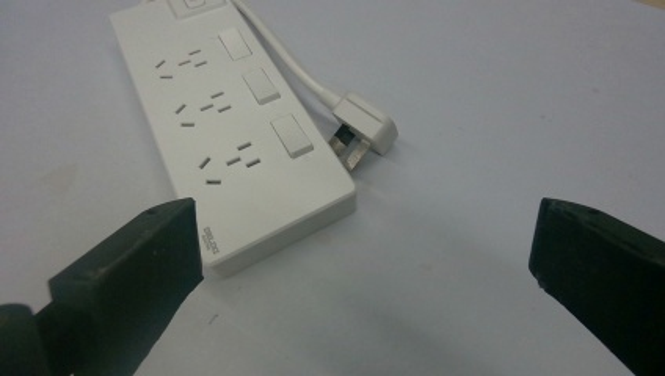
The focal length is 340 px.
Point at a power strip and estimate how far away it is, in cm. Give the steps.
Location: (250, 159)
Edges: (160, 148), (294, 95)
Apparent size = √((294 - 160)² + (148 - 95)²) = 144 px
True size ≈ 8.4 cm
Distance from the camera = focal length × true size / apparent size = 340 × 8.4 / 144 = 19.8 cm
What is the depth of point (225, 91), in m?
0.213
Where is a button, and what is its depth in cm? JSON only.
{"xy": [287, 129], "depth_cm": 19.7}
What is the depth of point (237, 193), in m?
0.179
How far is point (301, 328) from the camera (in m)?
0.171
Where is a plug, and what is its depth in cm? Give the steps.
Location: (367, 126)
Edges: (334, 108), (378, 153)
Apparent size = √((378 - 334)² + (153 - 108)²) = 63 px
True size ≈ 3.8 cm
Distance from the camera = focal length × true size / apparent size = 340 × 3.8 / 63 = 20.5 cm
